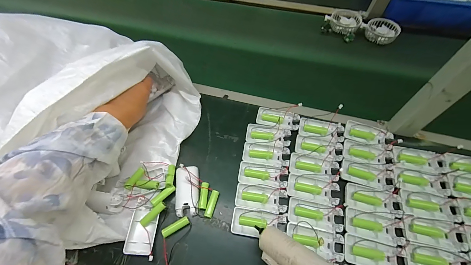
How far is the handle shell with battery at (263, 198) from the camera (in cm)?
41.0
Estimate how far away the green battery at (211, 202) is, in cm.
41.9
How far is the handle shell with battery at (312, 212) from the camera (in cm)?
39.4
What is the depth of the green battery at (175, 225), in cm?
40.0
